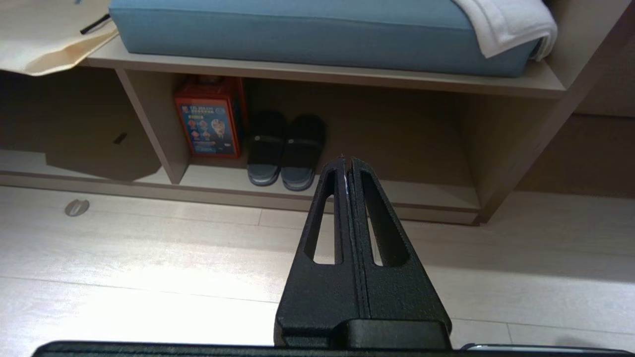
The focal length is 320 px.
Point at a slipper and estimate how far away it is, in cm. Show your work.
Pixel: (307, 128)
Edge pixels: (284, 148), (319, 156)
Size in the image = sqrt((319 - 284)^2 + (156 - 148)^2) = 36 px
Physical size ≈ 9.8 cm
Depth = focal length * physical size / size in the image = 320 * 9.8 / 36 = 87.1 cm
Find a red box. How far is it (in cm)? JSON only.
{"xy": [210, 95], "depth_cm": 77.3}
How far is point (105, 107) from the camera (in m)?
1.015
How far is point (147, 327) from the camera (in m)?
0.684
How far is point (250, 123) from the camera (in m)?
0.963
